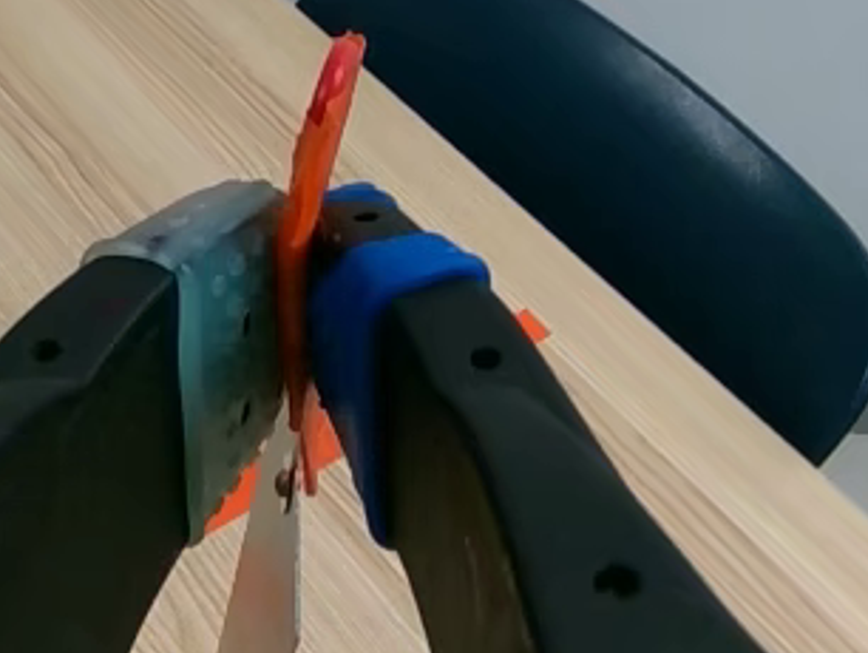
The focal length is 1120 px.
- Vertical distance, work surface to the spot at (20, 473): 316 mm
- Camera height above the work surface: 385 mm
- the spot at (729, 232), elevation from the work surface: 41 mm
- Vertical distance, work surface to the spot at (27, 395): 316 mm
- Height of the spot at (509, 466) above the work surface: 327 mm
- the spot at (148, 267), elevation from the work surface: 310 mm
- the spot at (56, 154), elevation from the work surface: 0 mm
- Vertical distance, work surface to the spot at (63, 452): 313 mm
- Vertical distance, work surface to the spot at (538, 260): 0 mm
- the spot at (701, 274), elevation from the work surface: 16 mm
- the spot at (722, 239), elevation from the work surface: 36 mm
